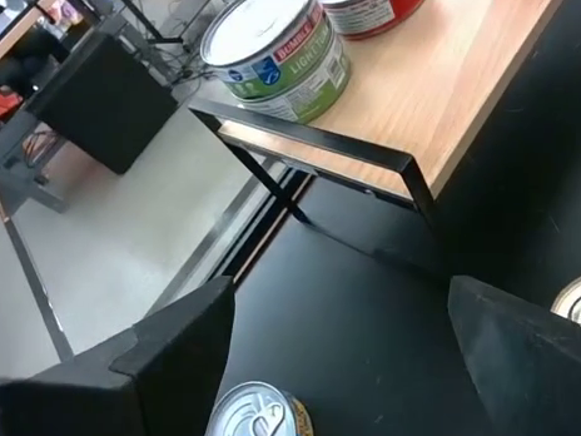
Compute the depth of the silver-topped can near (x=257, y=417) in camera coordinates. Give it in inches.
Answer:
12.5 in
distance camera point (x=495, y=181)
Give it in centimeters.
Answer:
35.1 cm
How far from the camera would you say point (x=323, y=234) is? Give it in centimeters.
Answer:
41.9 cm
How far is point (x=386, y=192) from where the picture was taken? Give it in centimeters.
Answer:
22.3 cm
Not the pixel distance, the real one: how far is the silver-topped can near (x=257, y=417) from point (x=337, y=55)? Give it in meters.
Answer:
0.276 m
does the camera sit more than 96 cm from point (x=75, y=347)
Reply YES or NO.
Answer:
YES
